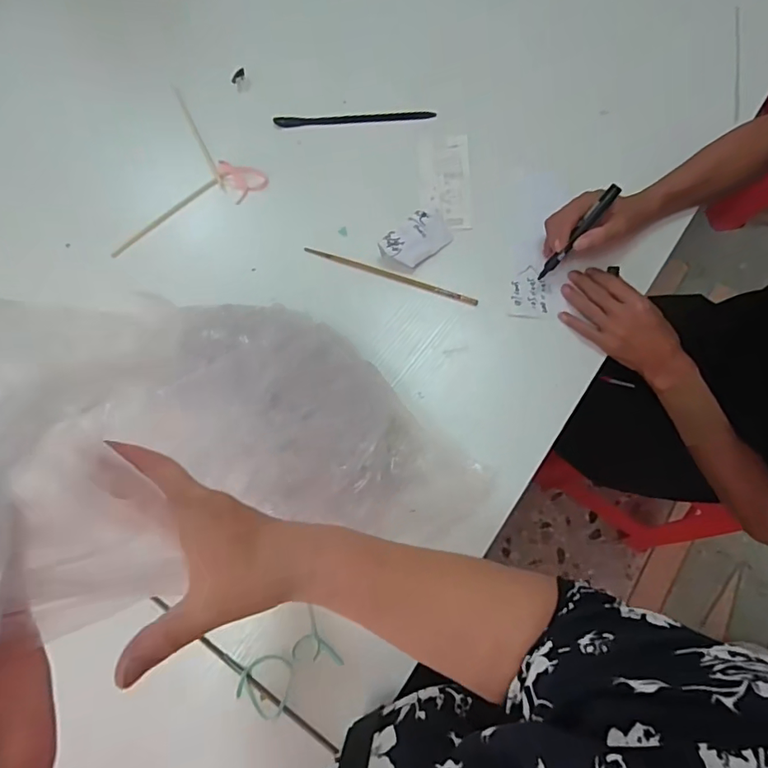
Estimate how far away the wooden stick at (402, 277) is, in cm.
62.9
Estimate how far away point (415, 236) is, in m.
0.624
